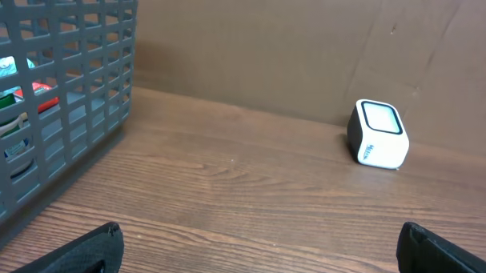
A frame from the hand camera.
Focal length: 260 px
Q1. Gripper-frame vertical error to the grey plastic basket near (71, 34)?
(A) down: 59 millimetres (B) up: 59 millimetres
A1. (B)

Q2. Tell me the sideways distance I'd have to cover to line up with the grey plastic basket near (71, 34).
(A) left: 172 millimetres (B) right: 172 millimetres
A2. (A)

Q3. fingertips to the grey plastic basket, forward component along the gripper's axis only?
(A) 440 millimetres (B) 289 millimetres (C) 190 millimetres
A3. (C)

